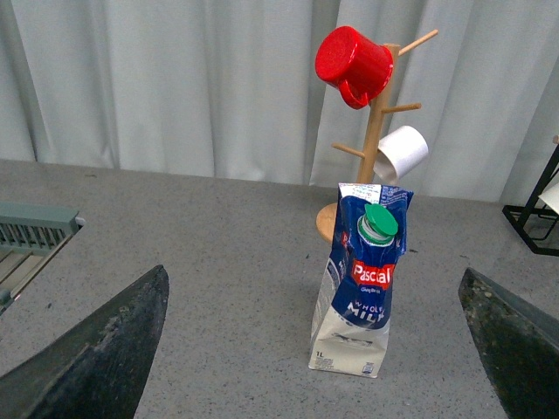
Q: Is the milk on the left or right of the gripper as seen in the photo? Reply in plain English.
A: With respect to the fingers, the milk is located on the right.
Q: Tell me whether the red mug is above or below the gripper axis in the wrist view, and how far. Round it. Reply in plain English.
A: The gripper's vertical error to the red mug, expressed in its own frame, is 0.02 metres up.
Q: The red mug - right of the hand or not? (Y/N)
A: Y
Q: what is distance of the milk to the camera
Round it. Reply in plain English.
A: The milk has a depth from the camera of 0.28 metres.
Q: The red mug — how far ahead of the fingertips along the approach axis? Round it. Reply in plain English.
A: For the fingertips to be even with the red mug, the arm must advance 0.35 metres.
